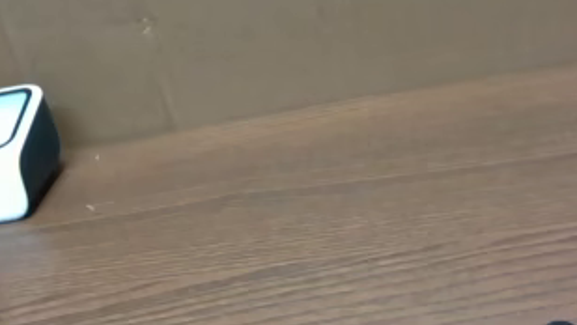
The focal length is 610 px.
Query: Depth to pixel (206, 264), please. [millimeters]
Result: Around 432 millimeters.
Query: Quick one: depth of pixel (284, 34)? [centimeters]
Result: About 59.7 centimeters from the camera.
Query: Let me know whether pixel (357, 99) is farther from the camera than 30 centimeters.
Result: Yes
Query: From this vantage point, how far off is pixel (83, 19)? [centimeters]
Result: About 59.4 centimeters from the camera.
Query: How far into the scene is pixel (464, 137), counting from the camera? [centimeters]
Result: That's 51.8 centimeters.
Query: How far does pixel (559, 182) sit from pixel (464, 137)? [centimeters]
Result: Straight line: 9.7 centimeters.
